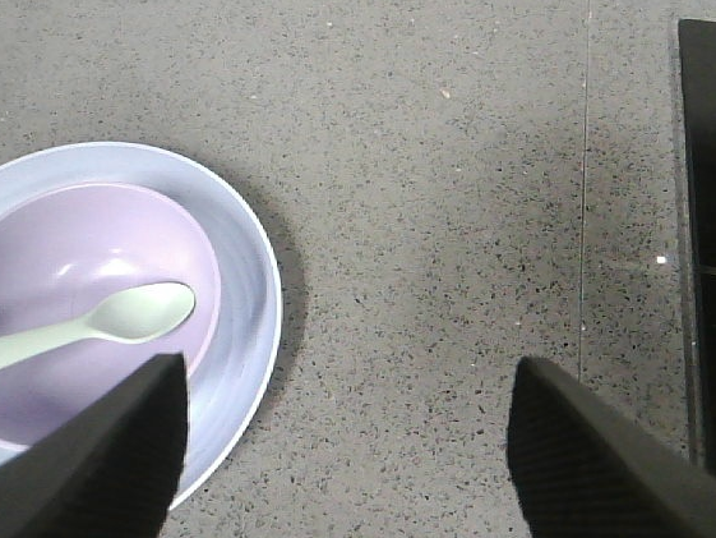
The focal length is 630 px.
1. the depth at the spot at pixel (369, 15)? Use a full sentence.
By my estimate, the spot at pixel (369, 15) is 452mm from the camera.
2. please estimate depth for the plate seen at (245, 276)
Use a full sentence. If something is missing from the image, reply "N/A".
Measured from the camera, the plate seen at (245, 276) is 348mm away.
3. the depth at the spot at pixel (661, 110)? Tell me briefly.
The spot at pixel (661, 110) sits 410mm from the camera.
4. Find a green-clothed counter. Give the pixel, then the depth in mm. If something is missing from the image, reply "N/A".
N/A
